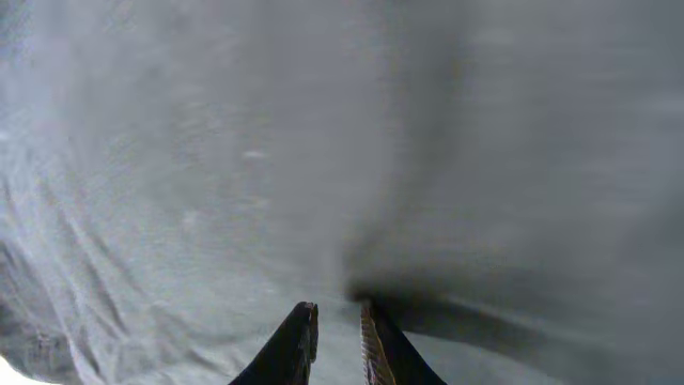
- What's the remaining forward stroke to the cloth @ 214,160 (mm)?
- 41 mm or so.
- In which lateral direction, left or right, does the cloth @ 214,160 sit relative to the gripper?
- The cloth @ 214,160? left.
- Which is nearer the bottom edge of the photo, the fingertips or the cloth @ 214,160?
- The fingertips are closer to the bottom edge than the cloth @ 214,160.
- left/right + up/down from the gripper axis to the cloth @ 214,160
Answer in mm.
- Go 43 mm left and 31 mm up.
